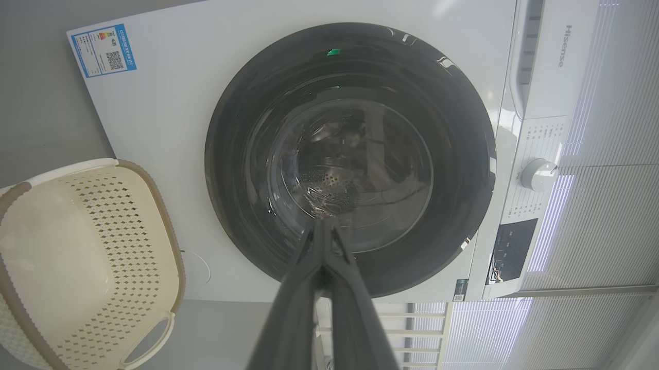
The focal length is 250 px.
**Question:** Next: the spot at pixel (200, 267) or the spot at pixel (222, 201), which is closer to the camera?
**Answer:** The spot at pixel (222, 201).

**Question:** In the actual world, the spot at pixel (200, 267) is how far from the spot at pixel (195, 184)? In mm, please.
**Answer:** Around 206 millimetres.

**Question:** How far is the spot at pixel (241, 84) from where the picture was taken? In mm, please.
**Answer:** Around 351 millimetres.

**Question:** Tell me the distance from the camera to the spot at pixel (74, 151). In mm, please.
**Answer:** Around 394 millimetres.

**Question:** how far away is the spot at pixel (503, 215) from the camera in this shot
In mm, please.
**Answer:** Around 437 millimetres.

